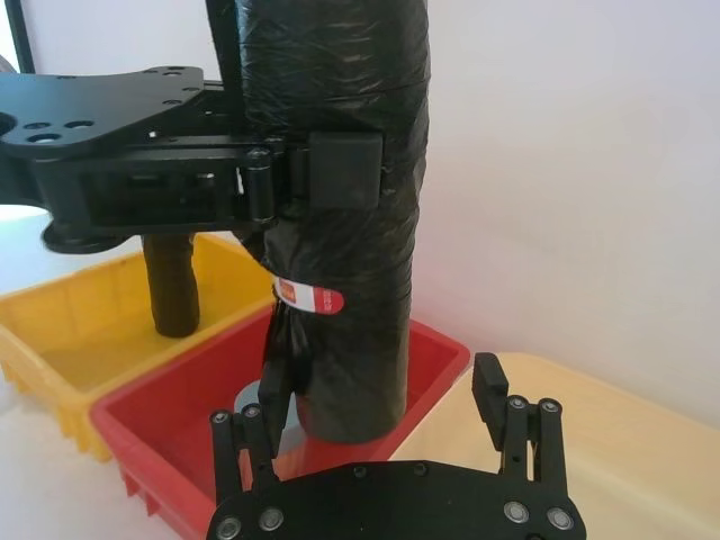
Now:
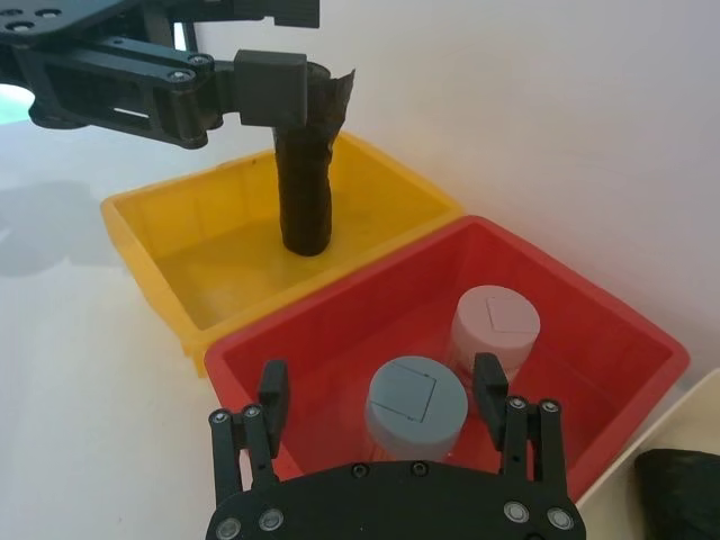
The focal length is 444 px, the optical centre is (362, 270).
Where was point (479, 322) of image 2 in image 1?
hidden
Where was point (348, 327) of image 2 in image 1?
[220, 383]
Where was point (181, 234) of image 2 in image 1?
[53, 332]
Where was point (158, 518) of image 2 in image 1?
out of view
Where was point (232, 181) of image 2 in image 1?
[103, 280]
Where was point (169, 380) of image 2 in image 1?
[47, 462]
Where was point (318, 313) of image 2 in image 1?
[192, 369]
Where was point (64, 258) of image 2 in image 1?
out of view
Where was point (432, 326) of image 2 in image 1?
hidden
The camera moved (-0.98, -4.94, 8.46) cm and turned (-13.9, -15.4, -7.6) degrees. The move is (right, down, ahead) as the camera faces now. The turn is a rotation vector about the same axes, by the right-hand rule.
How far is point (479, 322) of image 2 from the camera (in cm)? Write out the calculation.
Match in image 1: hidden, so can't triangulate
Depth: about 25.8 cm
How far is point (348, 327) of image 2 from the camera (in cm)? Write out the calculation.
Match in image 1: (220, 383)
Lens distortion: small
With the camera's turn undone = (220, 383) rotated by (13.9, 15.4, 7.6) degrees = (340, 259)
Shift in y = 259 - 327 = -68 px
Pixels from centre = 259 - 270 = -11 px
Depth = (focal length * move down - pixels from centre * move ahead) / shift = (444 * (-4.94) - (-11) * 8.46) / (-68) = (-2193.36 - (-93.06)) / (-68) = -2100.3 / (-68) = 30.9 cm
